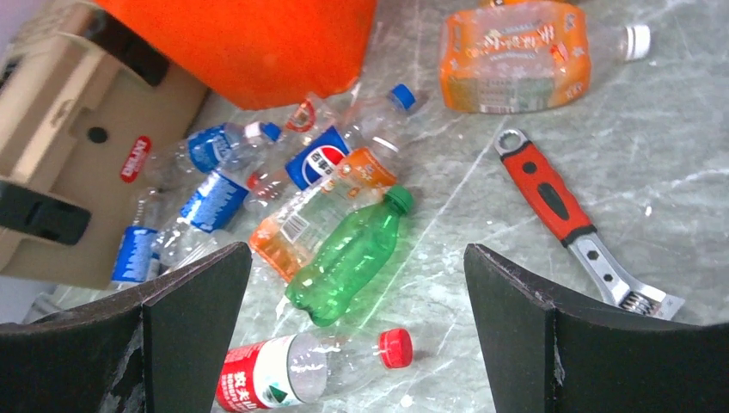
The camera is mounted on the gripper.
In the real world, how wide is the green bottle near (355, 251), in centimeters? 5.9 centimeters
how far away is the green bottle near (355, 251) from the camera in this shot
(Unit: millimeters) 357 millimeters
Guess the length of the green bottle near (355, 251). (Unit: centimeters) 15.4 centimeters
